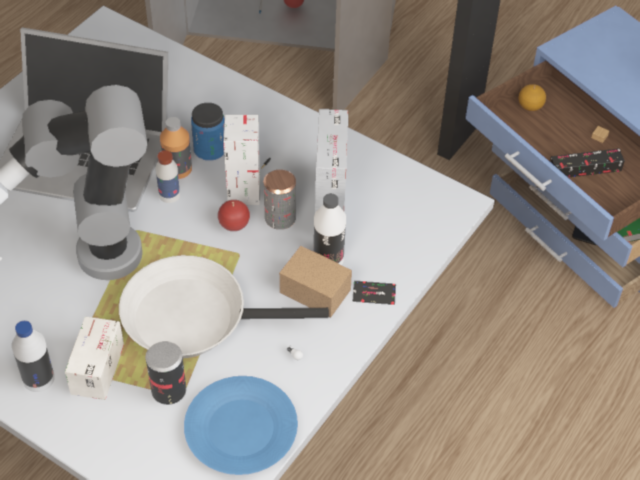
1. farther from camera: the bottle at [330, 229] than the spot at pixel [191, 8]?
no
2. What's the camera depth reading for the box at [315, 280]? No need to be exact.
2.4 m
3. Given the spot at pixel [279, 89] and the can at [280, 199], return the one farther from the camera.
the spot at pixel [279, 89]
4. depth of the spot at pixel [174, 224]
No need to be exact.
2.5 m
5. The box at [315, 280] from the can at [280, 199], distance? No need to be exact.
0.2 m
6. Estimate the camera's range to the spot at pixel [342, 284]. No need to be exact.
2.4 m
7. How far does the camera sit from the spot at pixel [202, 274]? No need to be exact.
2.4 m
